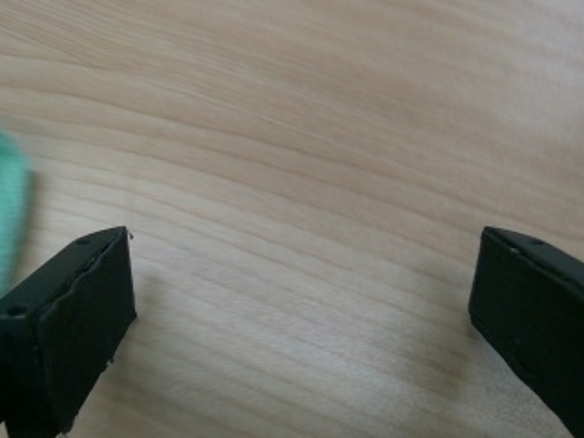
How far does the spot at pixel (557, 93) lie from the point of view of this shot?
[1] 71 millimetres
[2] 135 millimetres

2

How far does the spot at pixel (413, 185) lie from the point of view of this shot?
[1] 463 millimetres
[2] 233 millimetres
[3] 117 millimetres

3

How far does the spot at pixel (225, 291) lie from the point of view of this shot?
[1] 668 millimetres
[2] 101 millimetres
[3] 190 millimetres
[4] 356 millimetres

2

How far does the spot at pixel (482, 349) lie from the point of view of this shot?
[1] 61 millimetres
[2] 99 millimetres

2

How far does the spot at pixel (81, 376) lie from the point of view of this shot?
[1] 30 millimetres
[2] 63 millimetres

2

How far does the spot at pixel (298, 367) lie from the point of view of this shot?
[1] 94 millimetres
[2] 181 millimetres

1

